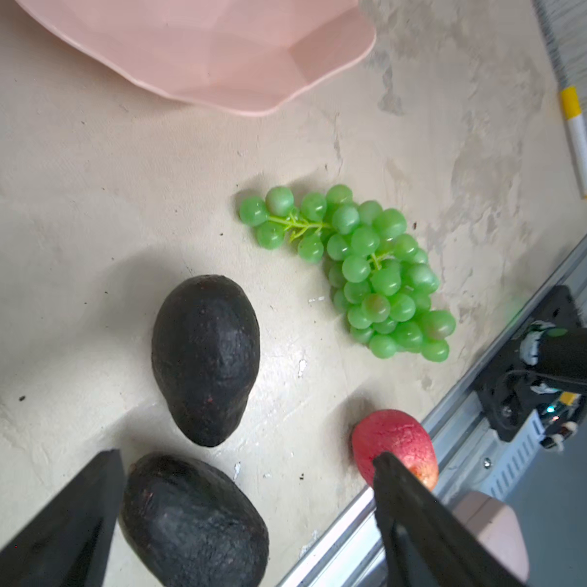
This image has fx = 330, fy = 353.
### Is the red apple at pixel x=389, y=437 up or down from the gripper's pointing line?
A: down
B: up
A

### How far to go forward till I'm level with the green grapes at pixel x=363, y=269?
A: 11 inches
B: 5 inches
B

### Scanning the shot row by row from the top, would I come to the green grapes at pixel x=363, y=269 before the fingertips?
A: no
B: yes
B

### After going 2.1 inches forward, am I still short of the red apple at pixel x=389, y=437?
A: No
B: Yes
B

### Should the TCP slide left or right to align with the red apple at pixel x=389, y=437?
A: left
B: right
B

